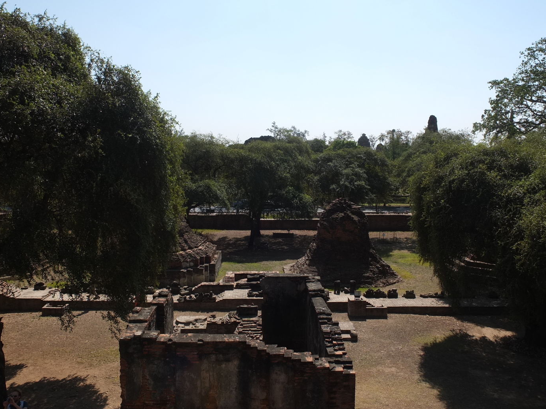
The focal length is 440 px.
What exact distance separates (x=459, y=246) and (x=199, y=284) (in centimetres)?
992

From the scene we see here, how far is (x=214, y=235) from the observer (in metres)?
31.0

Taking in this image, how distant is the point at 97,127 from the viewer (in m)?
8.56

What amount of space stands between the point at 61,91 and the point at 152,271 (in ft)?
14.1

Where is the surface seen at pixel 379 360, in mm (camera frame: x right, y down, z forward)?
(2827, 4151, 11741)

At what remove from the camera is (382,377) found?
10.9m

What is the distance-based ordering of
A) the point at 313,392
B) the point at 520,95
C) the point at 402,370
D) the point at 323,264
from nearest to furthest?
the point at 313,392 → the point at 402,370 → the point at 323,264 → the point at 520,95

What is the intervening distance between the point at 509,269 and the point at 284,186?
17.4 meters

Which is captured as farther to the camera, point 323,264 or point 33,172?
point 323,264

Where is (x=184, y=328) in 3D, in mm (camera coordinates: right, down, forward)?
(-2485, 3507, 12517)

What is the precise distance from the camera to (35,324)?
14228mm

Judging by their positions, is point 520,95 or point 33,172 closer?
point 33,172

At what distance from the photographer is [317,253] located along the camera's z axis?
65.6ft

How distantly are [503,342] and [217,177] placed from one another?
2104 centimetres

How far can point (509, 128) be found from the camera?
25.0 metres

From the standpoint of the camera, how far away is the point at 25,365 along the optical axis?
37.7 ft

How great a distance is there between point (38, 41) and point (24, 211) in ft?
12.3

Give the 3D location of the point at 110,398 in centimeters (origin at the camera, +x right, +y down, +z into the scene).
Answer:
(-367, 436, 1001)

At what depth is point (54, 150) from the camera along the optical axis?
8.14 metres

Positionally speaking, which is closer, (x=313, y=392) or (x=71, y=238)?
(x=313, y=392)

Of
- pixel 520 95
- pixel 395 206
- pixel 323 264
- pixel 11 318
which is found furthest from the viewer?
pixel 395 206

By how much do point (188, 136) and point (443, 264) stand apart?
21.6 meters

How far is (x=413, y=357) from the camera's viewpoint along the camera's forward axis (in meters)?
12.0
